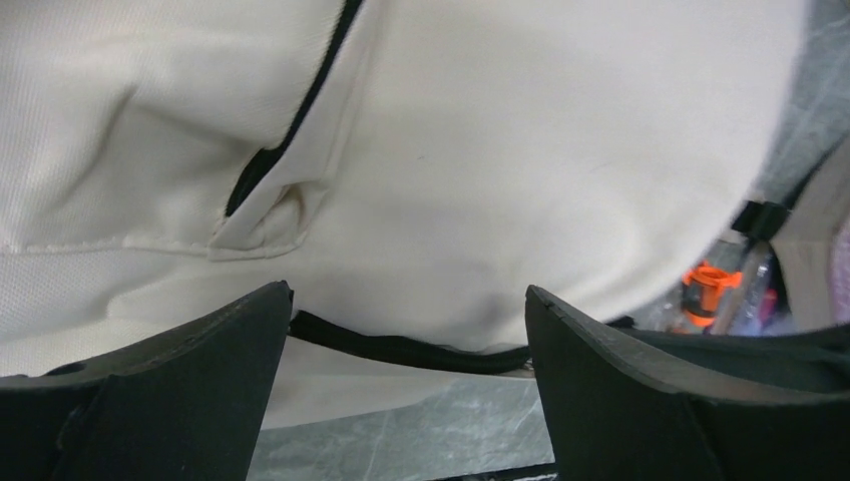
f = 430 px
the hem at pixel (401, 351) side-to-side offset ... Left: 0.3 cm
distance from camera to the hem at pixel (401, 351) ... 18.1 cm
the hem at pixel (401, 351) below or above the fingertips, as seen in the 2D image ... Below
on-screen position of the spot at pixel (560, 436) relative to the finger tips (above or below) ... Below
